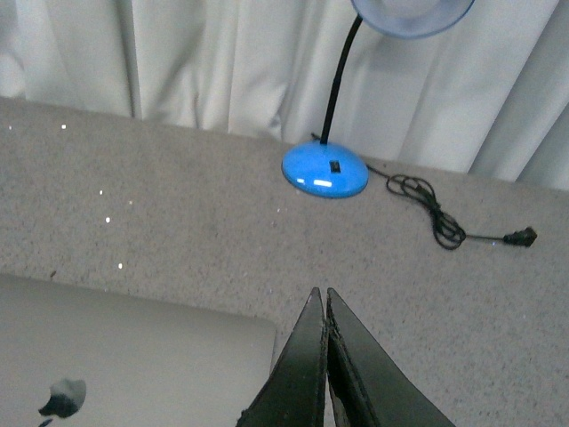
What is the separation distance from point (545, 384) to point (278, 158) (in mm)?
435

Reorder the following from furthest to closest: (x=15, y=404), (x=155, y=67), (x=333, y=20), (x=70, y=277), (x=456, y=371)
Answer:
(x=155, y=67), (x=333, y=20), (x=70, y=277), (x=456, y=371), (x=15, y=404)

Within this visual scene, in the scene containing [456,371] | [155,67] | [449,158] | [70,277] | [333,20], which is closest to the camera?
[456,371]

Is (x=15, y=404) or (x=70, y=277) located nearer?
(x=15, y=404)

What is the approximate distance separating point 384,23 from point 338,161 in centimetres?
20.2

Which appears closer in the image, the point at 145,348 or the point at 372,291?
the point at 145,348

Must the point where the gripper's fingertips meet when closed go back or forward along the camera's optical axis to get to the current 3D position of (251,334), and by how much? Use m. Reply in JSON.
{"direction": "forward", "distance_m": 0.226}

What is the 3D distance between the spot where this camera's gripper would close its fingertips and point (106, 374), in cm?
26.2

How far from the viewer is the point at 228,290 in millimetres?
372

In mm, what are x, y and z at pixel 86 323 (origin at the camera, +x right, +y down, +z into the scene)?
(-180, 95, 317)

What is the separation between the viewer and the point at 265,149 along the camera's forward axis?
1.938ft

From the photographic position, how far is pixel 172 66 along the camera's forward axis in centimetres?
56.3

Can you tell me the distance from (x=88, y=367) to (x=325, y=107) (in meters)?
0.470

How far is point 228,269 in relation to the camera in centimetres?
39.2

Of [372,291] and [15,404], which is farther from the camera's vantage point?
[372,291]

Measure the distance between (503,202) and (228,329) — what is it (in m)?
0.480

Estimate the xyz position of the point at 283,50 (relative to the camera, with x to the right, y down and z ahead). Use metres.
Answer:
(-0.004, -0.244, 0.514)

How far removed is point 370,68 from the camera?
519 millimetres

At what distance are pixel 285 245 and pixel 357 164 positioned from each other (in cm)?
20.0

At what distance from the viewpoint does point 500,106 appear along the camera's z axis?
536mm

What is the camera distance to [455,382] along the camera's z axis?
324 mm

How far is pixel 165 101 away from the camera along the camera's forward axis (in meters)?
0.603

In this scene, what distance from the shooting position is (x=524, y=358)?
351mm

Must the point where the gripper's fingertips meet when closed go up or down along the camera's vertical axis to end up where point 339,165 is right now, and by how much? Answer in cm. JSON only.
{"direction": "up", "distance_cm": 9.9}

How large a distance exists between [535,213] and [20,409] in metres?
0.666

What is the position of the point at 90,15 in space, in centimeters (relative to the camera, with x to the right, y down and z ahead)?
(-28.3, -29.3, 50.8)

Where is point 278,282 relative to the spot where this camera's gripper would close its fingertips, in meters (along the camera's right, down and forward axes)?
(-0.015, 0.048, 0.287)
